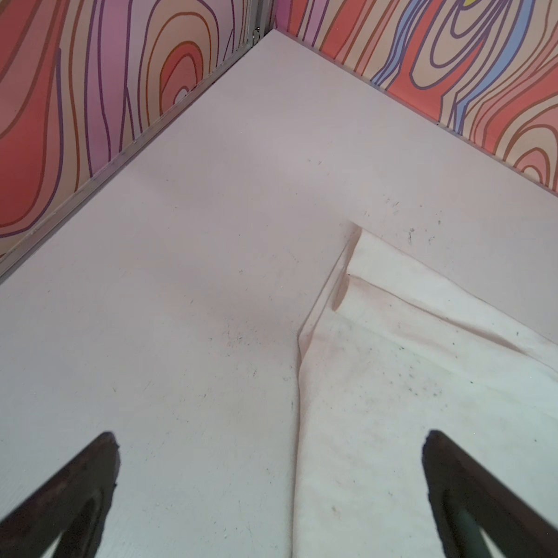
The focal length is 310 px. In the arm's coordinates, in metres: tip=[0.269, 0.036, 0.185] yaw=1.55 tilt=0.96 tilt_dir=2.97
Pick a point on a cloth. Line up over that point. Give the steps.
Cloth: pixel (418, 359)
Going straight down, the gripper lands at: (220, 449)
Offset right in the image ≈ 0.189 m
Offset up in the image ≈ 0.072 m
Image right, in the arm's axes = (cos(yaw), sin(yaw)) = (cos(1.55), sin(1.55)) = (0.021, 1.000)
Image up, in the arm's axes = (-sin(yaw), cos(yaw)) = (-1.000, 0.021)
Move = offset right × image right + offset up × image up = 0.189 × (0.021, 1.000) + 0.072 × (-1.000, 0.021) = (-0.068, 0.191) m
Goal = tip + move = (0.269, 0.036) + (-0.068, 0.191) = (0.201, 0.227) m
Distance to move = √((-0.068)² + 0.191²) = 0.203 m
Lined up before the move (within 0.02 m)? 0.203 ≥ 0.02, so no
